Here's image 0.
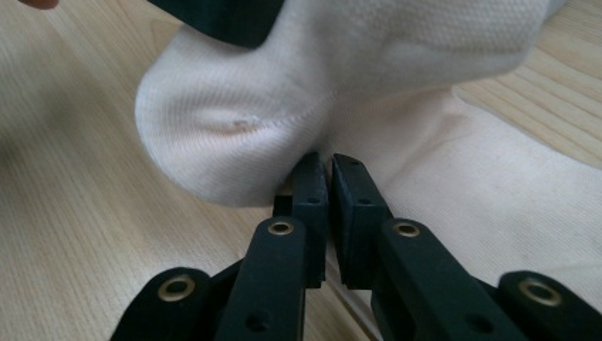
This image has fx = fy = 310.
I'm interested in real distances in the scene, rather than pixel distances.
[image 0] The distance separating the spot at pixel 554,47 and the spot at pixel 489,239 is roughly 107 millimeters.
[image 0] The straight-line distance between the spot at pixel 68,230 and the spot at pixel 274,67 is 109 millimeters.
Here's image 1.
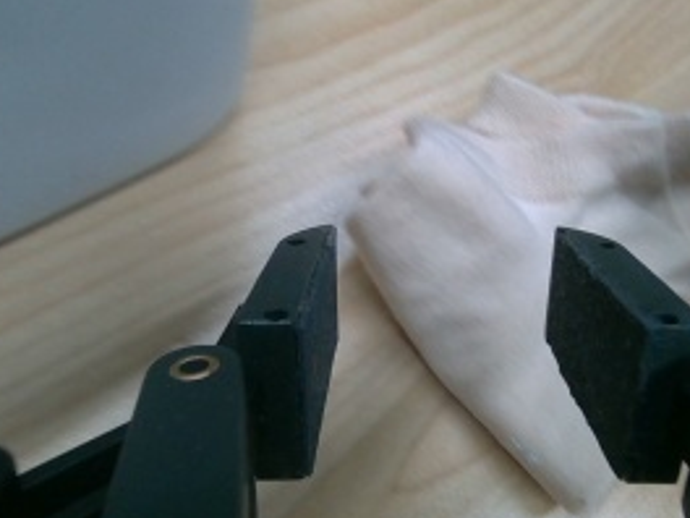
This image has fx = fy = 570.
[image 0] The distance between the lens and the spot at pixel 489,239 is 90 millimeters.
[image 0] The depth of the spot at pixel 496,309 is 47 millimeters.
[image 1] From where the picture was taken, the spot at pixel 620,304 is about 69 millimeters away.
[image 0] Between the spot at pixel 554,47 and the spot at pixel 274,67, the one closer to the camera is the spot at pixel 274,67.
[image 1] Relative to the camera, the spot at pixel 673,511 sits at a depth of 126 millimeters.
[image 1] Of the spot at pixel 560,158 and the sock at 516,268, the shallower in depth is the sock at 516,268.
